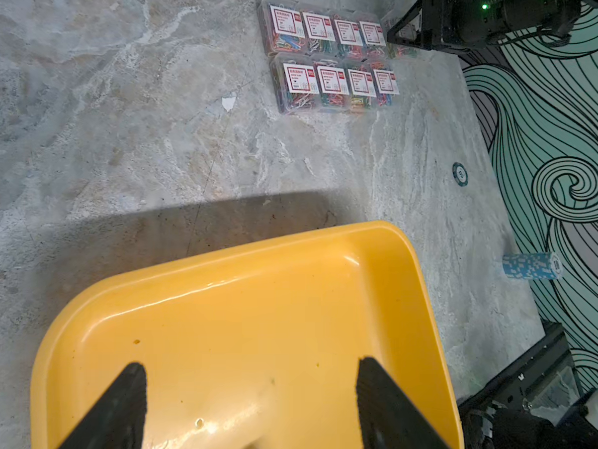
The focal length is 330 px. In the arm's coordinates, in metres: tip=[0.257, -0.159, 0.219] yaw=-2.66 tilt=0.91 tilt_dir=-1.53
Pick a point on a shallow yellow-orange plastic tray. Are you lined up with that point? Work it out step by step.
Shallow yellow-orange plastic tray: at (249, 327)
Spot straight below the gripper: (127, 325)
Error right in the image ≈ 0.110 m
Error up in the image ≈ -0.005 m
Image right, in the arm's axes = (cos(yaw), sin(yaw)) = (cos(-2.66), sin(-2.66)) = (-0.886, -0.463)
Image up, in the arm's axes = (-sin(yaw), cos(yaw)) = (0.463, -0.886)
Move = error right × image right + error up × image up = 0.110 × (-0.886, -0.463) + (-0.005) × (0.463, -0.886) = (-0.100, -0.046) m
New position = tip + move = (0.257, -0.159) + (-0.100, -0.046) = (0.157, -0.205) m
Length of the move = √((-0.100)² + (-0.046)²) = 0.110 m
Lined up (within 0.02 m)? 0.110 ≥ 0.02, so no
